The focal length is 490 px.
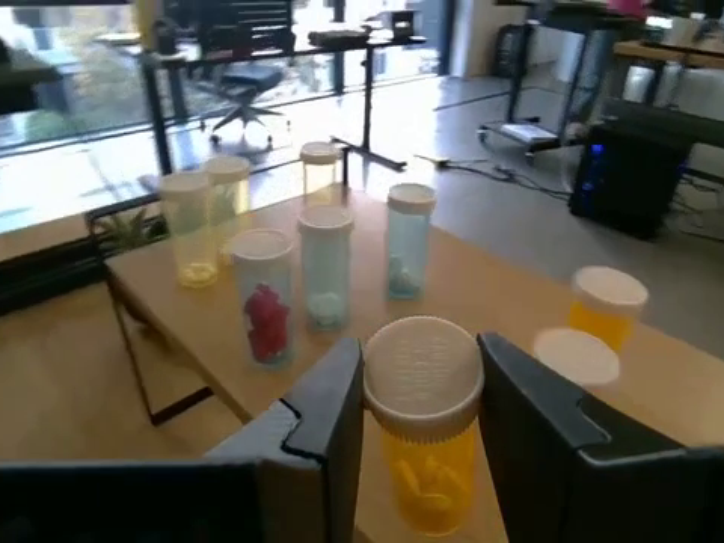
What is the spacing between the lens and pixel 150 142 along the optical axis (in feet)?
10.58

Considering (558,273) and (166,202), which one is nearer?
(166,202)

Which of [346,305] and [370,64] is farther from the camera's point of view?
[370,64]

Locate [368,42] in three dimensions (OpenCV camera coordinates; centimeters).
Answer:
(3.7, -121.2, 258.7)

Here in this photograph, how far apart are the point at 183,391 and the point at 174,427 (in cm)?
3.6

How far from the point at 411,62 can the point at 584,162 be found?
2.74 m

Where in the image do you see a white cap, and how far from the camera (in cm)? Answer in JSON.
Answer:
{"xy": [421, 408], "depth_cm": 9.1}

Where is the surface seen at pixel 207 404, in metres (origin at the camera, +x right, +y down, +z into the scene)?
(-0.125, 0.108, 0.398)

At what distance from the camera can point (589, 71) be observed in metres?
3.05

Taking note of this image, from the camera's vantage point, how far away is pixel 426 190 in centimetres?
25.8

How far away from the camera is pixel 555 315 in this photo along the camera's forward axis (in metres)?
0.27

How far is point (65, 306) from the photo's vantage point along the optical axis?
1.634ft

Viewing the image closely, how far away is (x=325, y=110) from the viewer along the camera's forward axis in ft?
12.43

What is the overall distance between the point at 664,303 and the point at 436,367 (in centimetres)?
222.9

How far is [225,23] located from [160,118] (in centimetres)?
58.2

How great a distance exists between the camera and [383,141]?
341.2 centimetres

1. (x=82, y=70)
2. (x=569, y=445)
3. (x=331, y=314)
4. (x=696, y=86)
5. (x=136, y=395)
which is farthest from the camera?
(x=82, y=70)

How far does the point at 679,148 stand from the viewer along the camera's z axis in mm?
2175
